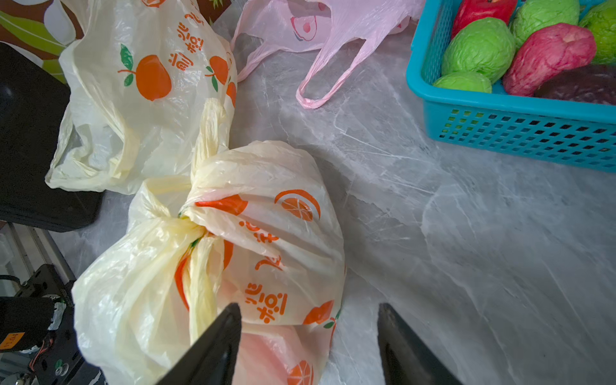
How much reach is still needed along the approach axis to get level with the teal basket located at [559, 131]?
Roughly 5.4 in.
Am I to the right of the teal basket located at [559, 131], meaning I should slide left? True or false?
False.
you need to point at the teal basket located at [559, 131] - up or down in your camera picture?
It has to go up to point at the teal basket located at [559, 131].
